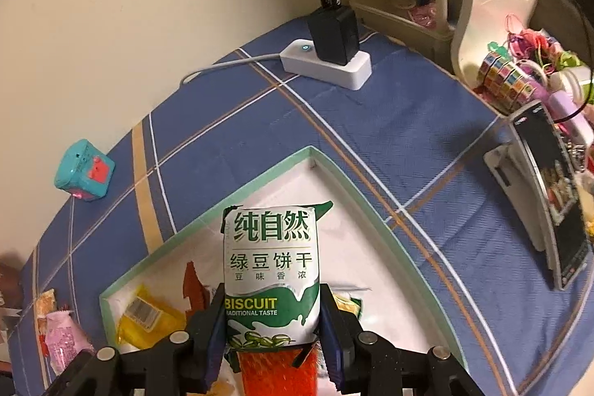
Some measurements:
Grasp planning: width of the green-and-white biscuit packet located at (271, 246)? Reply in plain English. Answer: The green-and-white biscuit packet located at (271, 246) has a width of 38 millimeters.
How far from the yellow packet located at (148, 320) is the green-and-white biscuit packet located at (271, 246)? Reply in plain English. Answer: As the crow flies, the green-and-white biscuit packet located at (271, 246) to the yellow packet located at (148, 320) is 164 millimeters.
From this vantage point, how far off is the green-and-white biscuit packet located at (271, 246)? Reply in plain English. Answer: In this image, the depth of the green-and-white biscuit packet located at (271, 246) is roughly 102 millimeters.
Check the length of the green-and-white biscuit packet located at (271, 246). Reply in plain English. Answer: The estimated length of the green-and-white biscuit packet located at (271, 246) is 58 millimeters.
